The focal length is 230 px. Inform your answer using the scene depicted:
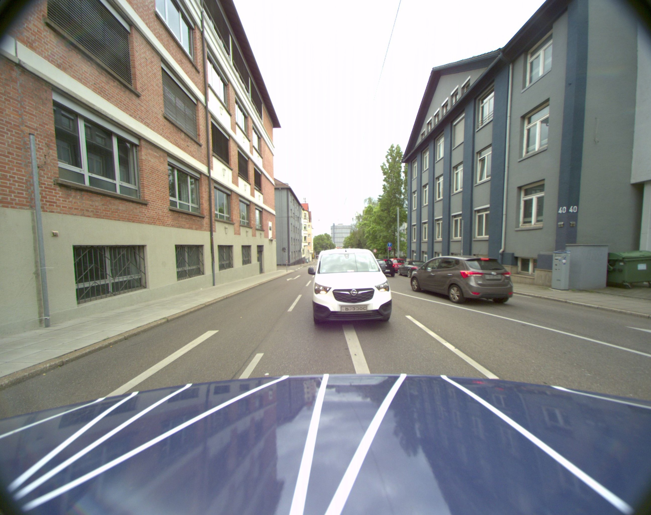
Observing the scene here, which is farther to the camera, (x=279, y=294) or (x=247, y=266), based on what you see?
(x=247, y=266)

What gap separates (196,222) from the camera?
11.4 meters

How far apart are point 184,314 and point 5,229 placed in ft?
13.0

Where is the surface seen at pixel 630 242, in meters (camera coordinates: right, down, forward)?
(13.29, -0.78, 9.99)

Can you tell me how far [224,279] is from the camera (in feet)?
47.0

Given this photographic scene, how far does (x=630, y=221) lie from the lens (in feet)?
32.4

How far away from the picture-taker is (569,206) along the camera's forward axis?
9.78 m

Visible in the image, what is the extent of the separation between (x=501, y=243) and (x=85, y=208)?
18.5m

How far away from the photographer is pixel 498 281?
6.22 meters

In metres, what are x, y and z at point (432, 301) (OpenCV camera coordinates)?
(3.88, 1.52, 8.36)

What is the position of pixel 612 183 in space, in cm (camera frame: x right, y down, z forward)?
(1224, -324, 978)

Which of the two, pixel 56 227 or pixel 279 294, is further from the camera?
pixel 279 294

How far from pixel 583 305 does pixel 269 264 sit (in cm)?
2321

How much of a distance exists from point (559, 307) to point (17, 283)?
14.7 m

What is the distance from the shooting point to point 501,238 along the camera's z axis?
44.5 ft

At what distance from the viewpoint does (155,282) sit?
861cm

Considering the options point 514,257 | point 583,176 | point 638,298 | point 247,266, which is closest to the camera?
point 638,298

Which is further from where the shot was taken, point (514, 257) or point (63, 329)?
point (514, 257)

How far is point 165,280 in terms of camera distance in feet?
30.0

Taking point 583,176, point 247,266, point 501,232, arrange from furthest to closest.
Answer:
point 247,266, point 501,232, point 583,176

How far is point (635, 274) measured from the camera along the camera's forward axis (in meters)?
8.79

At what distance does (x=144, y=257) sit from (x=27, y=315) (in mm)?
3452

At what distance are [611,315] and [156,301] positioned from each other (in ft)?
48.6
